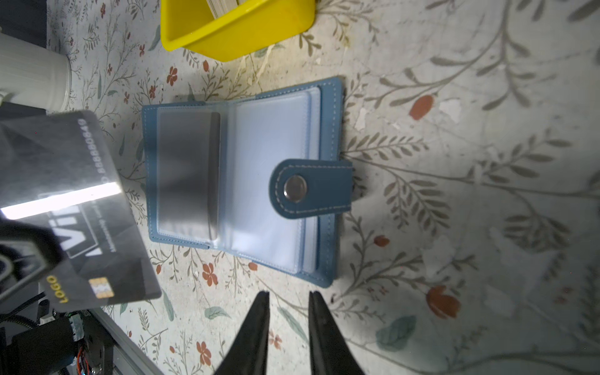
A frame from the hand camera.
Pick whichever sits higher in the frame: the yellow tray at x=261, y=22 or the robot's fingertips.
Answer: In the frame, the yellow tray at x=261, y=22 appears higher than the robot's fingertips.
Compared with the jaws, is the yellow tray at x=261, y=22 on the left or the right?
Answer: Left, no doubt.
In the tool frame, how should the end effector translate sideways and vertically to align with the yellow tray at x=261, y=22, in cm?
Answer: The alignment correction needed for the yellow tray at x=261, y=22 in the gripper's own frame is 1.6 centimetres left and 10.9 centimetres up.
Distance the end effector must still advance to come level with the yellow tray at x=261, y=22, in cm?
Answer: Approx. 6.9 centimetres.
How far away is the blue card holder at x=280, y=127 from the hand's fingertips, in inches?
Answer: Around 3.4 inches to the blue card holder at x=280, y=127.
